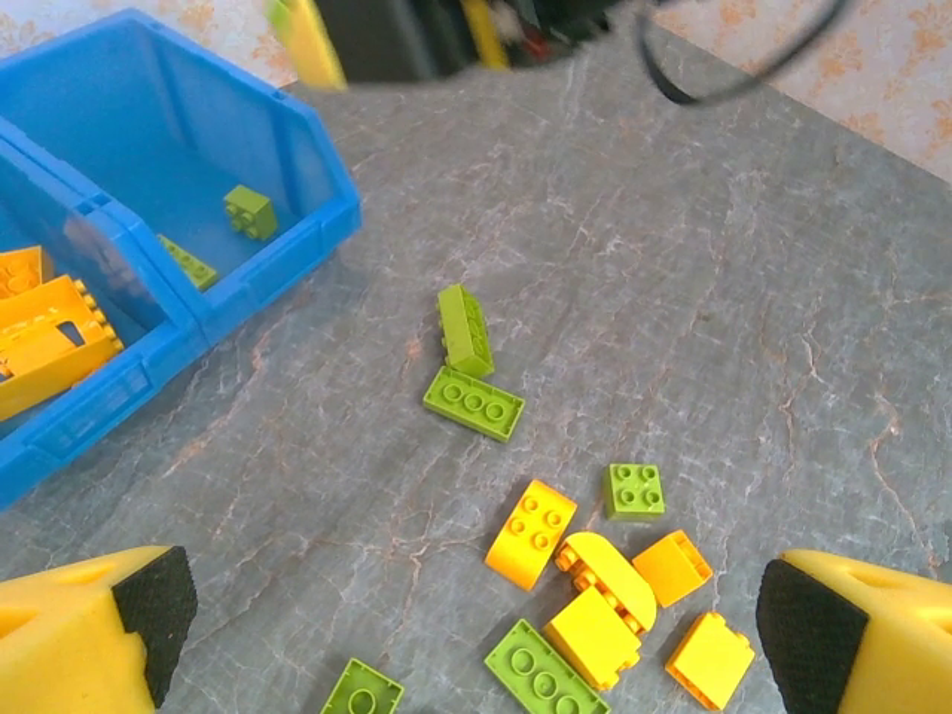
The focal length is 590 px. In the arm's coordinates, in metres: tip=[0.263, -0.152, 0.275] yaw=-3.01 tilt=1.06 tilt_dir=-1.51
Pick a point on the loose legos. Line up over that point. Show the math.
Loose legos: at (595, 588)
Where the gripper would land: (427, 706)
Error right in the picture: about 0.092 m
Error up in the picture: about 0.057 m
Picture right, in the arm's axes = (cos(yaw), sin(yaw)) = (cos(-3.01), sin(-3.01)) = (-0.991, -0.131)
Picture up, in the arm's axes = (-sin(yaw), cos(yaw)) = (0.131, -0.991)
Move = error right * picture right + error up * picture up = 0.092 * (-0.991, -0.131) + 0.057 * (0.131, -0.991) = (-0.084, -0.069) m
New position = tip + move = (0.263, -0.152) + (-0.084, -0.069) = (0.179, -0.221) m
Length of the move = sqrt((-0.084)^2 + (-0.069)^2) = 0.109 m
Already lined up (within 0.02 m)? 0.109 >= 0.02, so no
